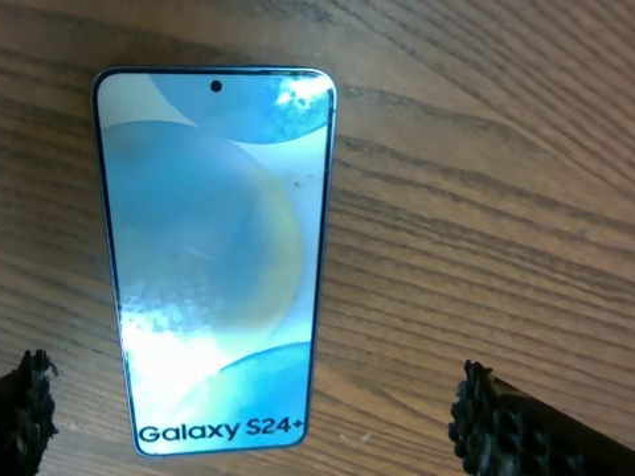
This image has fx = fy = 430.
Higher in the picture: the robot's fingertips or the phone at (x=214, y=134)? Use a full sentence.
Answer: The phone at (x=214, y=134) is higher in the picture.
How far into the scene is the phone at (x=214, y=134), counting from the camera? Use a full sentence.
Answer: Relative to the camera, the phone sits at a depth of 13.6 cm.
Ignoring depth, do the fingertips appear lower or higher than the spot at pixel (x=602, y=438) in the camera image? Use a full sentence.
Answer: In the camera image, the fingertips appear higher than the spot at pixel (x=602, y=438).
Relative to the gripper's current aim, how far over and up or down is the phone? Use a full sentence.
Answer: Depth aside, aligning with the phone needs a move of 1.3 cm left and 4.2 cm up.
